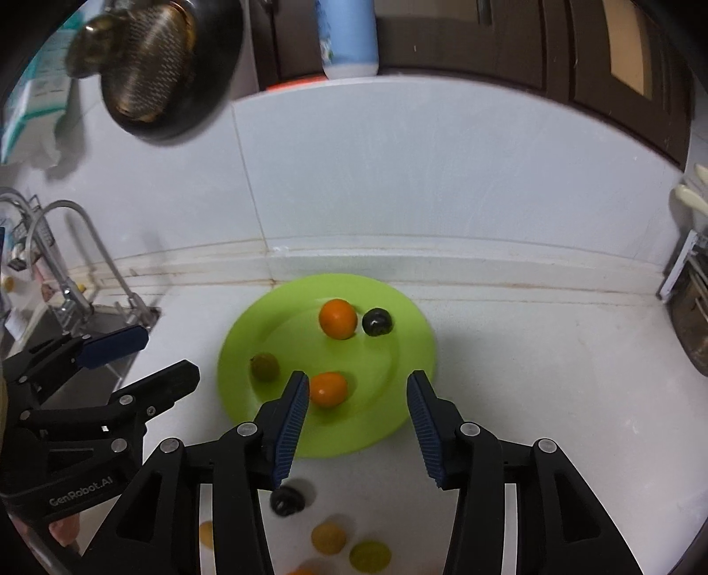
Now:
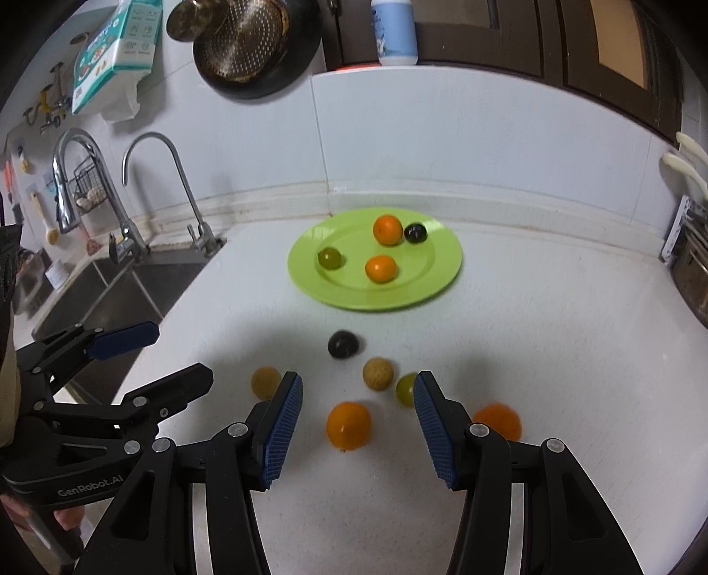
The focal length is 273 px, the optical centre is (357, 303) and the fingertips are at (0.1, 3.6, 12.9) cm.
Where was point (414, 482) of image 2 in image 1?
out of view
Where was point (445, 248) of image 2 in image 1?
[414, 339]
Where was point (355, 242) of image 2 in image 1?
[300, 332]
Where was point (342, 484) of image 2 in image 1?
out of view
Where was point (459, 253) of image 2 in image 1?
[431, 343]
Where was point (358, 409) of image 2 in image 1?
out of view
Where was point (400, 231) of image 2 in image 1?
[354, 321]
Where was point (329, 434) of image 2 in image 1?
out of view
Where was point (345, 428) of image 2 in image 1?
out of view
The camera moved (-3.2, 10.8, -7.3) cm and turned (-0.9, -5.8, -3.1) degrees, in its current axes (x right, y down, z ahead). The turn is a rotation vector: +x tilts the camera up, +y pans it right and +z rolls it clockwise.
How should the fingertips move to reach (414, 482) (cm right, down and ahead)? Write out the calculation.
In image 1: out of view, so can't triangulate
Estimated depth ≈ 16.0 cm
Right of the camera ≈ 4.0 cm
Down from the camera ≈ 12.6 cm
From the fingertips = (right, down, depth) - fingertips = (4.0, 12.6, 16.0) - (0.1, 3.6, 12.9) = (3.9, 9.0, 3.1) cm
If I closed now, would that point be between the fingertips? no
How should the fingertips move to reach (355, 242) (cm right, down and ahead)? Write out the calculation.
In image 1: (300, 332)
Lens distortion: small
Corrected for the turn = (300, 332) rotated by (0.9, 5.8, 3.1) degrees = (327, 325)
Shift in y = 325 - 242 = 83 px
Pixels from centre = 325 - 303 = 22 px
Depth = (focal length * move down - pixels from centre * move ahead) / shift = (273 * 10.8 - 22 * (-7.3)) / 83 = (2948.4 - (-160.6)) / 83 = 3109 / 83 = 37.5 cm
Right of the camera ≈ -0.3 cm
Down from the camera ≈ -8.6 cm
From the fingertips = (right, down, depth) - fingertips = (-0.3, -8.6, 37.5) - (0.1, 3.6, 12.9) = (-0.4, -12.2, 24.6) cm
If I closed now, would that point be between the fingertips? no
